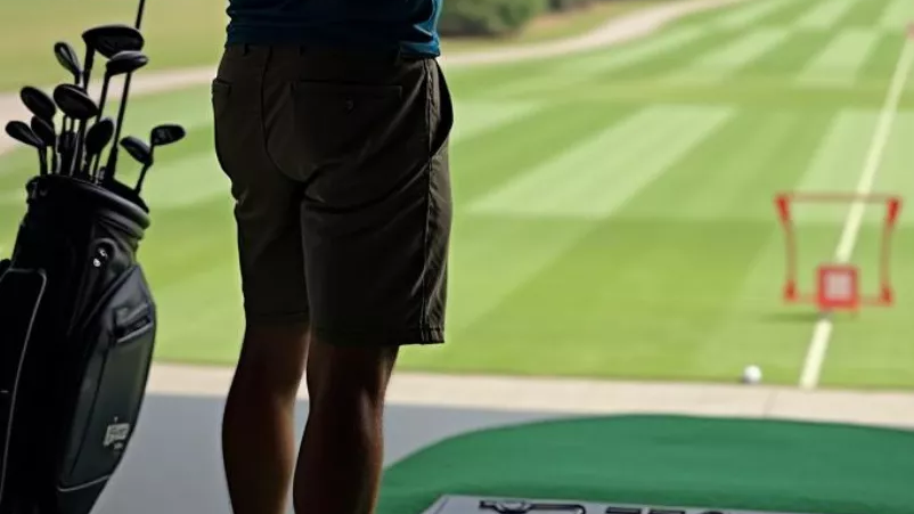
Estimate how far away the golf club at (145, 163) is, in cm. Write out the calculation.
Endpoints: (125, 136), (140, 191)
Actual size ≈ 7.8 cm
Size in pixels = sqrt((140 - 125)^2 + (191 - 136)^2) = 57 px
Focal length ≈ 1800 px
Depth = focal length * actual size / size in pixels = 1800 * 7.8 / 57 = 246.3 cm
